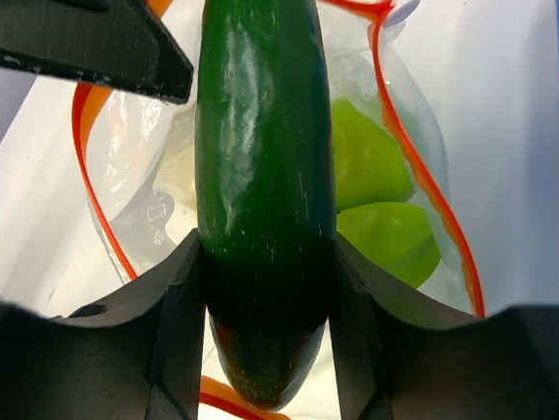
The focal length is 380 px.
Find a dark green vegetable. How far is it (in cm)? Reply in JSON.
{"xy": [264, 147], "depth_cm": 10.3}
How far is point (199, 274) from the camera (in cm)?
11.4
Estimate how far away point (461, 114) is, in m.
0.311
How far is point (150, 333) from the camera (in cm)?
7.0
